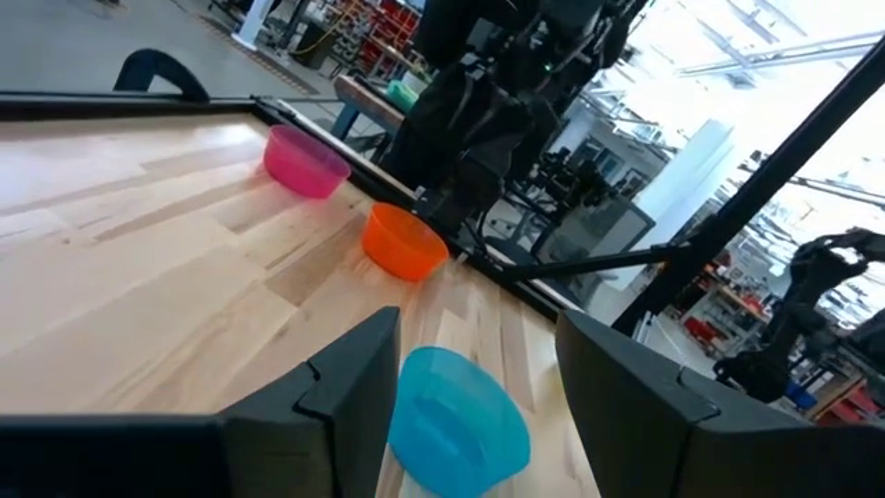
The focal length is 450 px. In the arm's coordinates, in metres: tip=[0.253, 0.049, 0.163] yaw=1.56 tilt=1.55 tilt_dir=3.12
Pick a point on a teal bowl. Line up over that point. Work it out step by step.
Teal bowl: at (457, 417)
Spot straight below the gripper: below the image
Gap right in the image ≈ 0.122 m
Gap up in the image ≈ 0.218 m
Image right, in the arm's axes = (cos(yaw), sin(yaw)) = (cos(1.56), sin(1.56)) = (0.011, 1.000)
Image up, in the arm's axes = (-sin(yaw), cos(yaw)) = (-1.000, 0.011)
Move = gap right × image right + gap up × image up = 0.122 × (0.011, 1.000) + 0.218 × (-1.000, 0.011) = (-0.217, 0.124) m
Goal = tip + move = (0.253, 0.049) + (-0.217, 0.124) = (0.036, 0.173) m
Length of the move = √((-0.217)² + 0.124²) = 0.250 m
Lined up already (within 0.02 m)? 0.250 ≥ 0.02, so no
